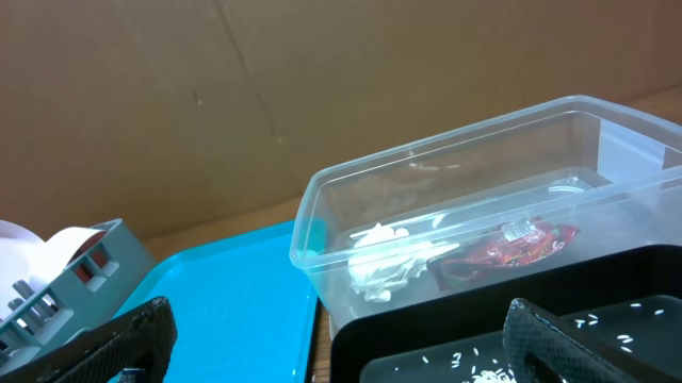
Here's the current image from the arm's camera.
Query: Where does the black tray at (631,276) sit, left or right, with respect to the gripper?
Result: right
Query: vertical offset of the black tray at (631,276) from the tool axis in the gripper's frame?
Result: down: 9.3 centimeters
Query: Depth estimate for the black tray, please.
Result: 25.4 centimeters
